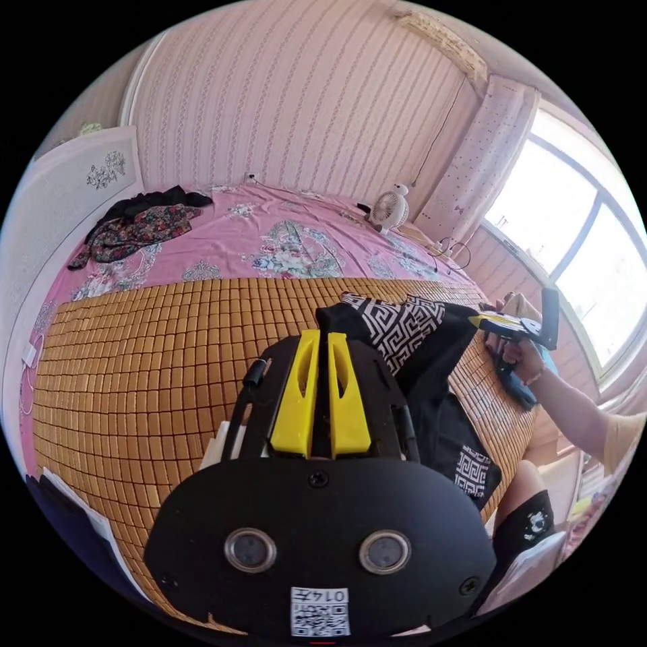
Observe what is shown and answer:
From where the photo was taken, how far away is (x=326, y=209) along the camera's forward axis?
999 millimetres

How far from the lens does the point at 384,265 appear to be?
746 mm

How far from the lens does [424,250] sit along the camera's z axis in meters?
1.066

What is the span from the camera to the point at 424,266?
90.5 cm

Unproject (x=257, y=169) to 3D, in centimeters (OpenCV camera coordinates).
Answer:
(-50.6, -115.9, 103.0)

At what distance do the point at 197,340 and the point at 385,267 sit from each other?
70.7 cm

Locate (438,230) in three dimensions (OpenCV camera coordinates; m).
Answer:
(1.154, -1.029, 1.613)

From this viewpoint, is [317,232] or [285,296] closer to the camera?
[285,296]

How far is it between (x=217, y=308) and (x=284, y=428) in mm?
403

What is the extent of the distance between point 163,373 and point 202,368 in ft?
0.262

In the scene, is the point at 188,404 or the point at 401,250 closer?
the point at 188,404

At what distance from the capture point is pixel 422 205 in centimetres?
166.8

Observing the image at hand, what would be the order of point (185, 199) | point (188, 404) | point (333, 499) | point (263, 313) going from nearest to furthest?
point (333, 499) < point (188, 404) < point (263, 313) < point (185, 199)

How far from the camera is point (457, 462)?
11.76 inches

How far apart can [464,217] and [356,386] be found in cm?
205.4

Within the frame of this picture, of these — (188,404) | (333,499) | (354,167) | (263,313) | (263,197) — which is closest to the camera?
(333,499)

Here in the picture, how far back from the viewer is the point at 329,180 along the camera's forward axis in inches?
50.17

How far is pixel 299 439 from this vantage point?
62mm

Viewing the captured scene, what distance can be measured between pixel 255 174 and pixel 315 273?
1.181 meters

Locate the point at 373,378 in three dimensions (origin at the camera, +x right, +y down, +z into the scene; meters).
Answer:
(0.022, 0.023, 0.086)

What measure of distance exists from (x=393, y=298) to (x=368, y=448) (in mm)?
607

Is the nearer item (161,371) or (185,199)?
(161,371)

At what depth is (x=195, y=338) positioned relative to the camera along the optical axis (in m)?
0.326
